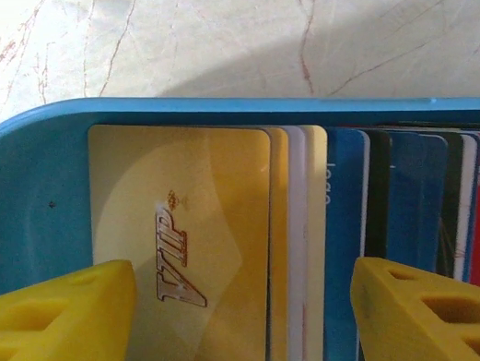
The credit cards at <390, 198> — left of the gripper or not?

No.

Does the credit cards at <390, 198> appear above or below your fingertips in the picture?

Above.

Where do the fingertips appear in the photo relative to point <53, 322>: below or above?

Above.

